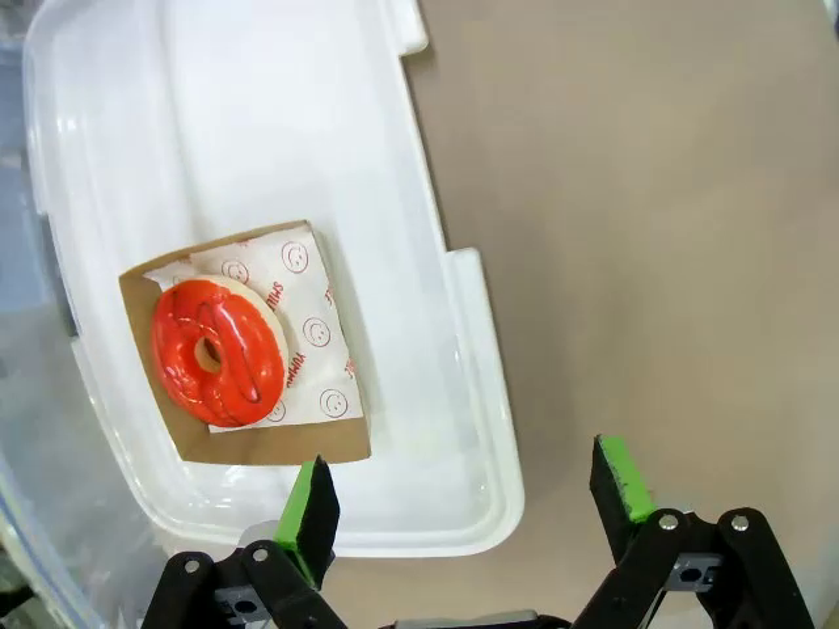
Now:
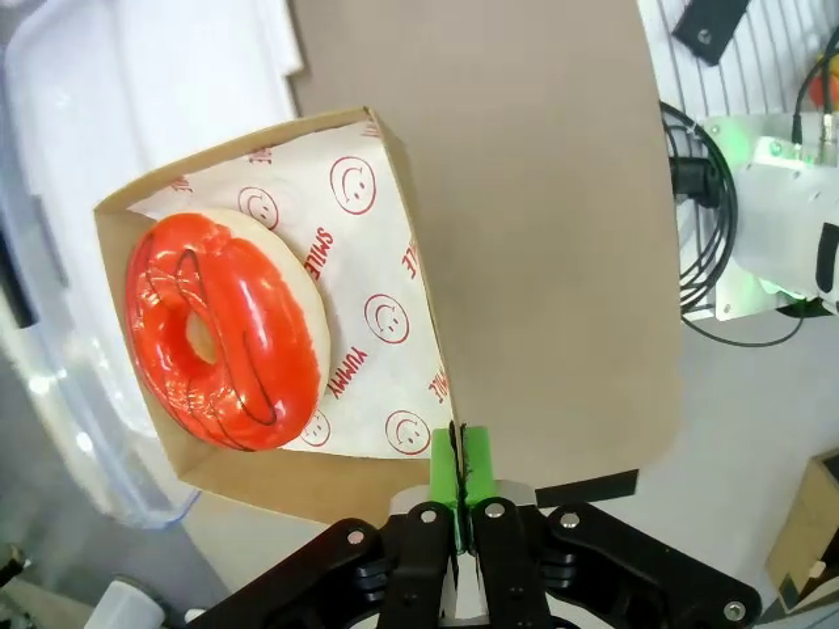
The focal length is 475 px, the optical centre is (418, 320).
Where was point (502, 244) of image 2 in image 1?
[693, 319]
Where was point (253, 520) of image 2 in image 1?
hidden
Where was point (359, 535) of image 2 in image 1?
on the gripper
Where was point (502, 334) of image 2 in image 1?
[675, 441]
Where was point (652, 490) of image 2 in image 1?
hidden
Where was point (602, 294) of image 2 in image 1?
[796, 385]
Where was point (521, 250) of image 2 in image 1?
[715, 329]
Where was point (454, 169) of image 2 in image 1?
[639, 209]
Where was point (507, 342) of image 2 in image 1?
[680, 451]
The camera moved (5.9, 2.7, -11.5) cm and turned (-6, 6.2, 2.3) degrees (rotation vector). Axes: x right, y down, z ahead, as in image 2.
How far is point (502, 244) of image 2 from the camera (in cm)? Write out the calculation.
Match in image 1: (693, 319)
Lens distortion: too large to triangulate
Depth by eye ~ 35.5 cm
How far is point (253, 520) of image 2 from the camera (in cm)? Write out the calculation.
Match in image 1: hidden, so can't triangulate
Depth by eye ~ 177.4 cm
